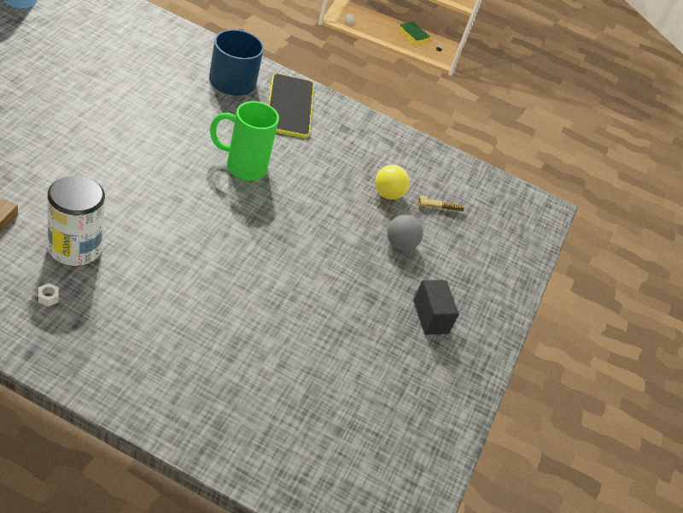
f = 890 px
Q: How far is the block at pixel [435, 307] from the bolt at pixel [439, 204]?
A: Roughly 0.26 metres.
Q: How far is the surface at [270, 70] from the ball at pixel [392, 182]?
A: Roughly 0.37 metres.
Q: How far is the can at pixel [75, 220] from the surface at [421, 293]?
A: Roughly 0.50 metres.
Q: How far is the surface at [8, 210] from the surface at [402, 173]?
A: Roughly 0.61 metres.
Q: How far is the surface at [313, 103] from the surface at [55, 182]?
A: Roughly 0.57 metres.
